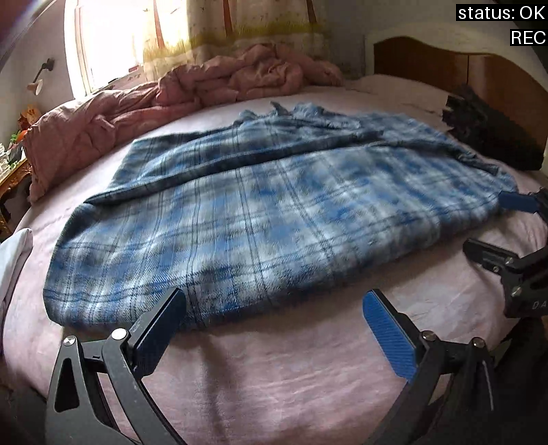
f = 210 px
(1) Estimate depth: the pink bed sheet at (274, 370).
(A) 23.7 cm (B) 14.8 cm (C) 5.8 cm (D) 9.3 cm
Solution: (D) 9.3 cm
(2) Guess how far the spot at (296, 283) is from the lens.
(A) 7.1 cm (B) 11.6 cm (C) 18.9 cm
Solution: (B) 11.6 cm
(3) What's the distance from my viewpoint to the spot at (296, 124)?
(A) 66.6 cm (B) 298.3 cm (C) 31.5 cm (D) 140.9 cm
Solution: (C) 31.5 cm
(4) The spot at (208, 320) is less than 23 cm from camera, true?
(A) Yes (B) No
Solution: (A) Yes
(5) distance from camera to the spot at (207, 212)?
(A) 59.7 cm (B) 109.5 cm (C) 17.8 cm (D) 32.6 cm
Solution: (C) 17.8 cm
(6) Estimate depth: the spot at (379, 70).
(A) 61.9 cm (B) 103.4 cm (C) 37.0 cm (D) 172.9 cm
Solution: (B) 103.4 cm
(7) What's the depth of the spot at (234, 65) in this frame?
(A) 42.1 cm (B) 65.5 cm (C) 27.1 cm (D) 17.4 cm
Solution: (B) 65.5 cm
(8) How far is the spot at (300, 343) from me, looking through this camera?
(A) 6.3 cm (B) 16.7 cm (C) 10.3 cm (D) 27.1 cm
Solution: (C) 10.3 cm
